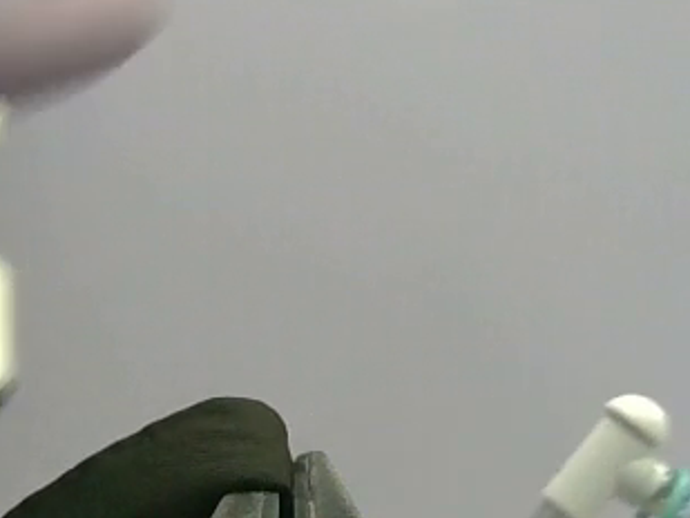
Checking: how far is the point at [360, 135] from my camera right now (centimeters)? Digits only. 66.9
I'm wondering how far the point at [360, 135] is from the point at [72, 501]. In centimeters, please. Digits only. 55.2
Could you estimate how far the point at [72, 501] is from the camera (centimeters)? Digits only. 13.5
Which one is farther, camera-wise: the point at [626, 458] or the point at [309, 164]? point at [309, 164]
